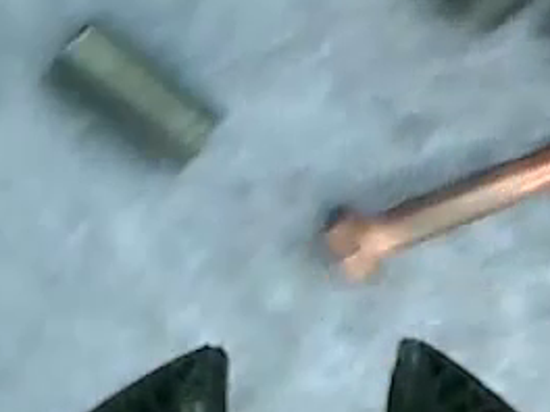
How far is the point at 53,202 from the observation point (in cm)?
21.5

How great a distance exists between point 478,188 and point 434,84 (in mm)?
25

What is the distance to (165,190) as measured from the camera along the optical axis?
214 mm

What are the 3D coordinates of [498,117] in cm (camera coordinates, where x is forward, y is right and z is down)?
(20.7, 5.0, -2.0)

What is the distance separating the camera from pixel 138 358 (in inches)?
9.05

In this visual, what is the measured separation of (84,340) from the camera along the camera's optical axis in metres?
0.228

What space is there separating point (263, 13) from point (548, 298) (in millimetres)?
96

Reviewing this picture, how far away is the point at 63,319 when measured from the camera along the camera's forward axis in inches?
8.90

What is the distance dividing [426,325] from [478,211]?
1.40 inches

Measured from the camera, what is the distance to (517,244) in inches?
8.58

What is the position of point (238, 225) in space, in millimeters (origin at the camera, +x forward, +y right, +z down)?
(217, -8, 5)

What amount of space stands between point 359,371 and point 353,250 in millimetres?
39

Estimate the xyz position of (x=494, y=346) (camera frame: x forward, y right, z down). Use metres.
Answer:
(0.228, 0.054, 0.034)

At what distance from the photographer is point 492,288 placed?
222 millimetres

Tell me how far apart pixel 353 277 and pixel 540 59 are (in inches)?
2.54

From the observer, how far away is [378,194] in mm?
214

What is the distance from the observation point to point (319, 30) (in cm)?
20.0

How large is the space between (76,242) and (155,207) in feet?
0.067
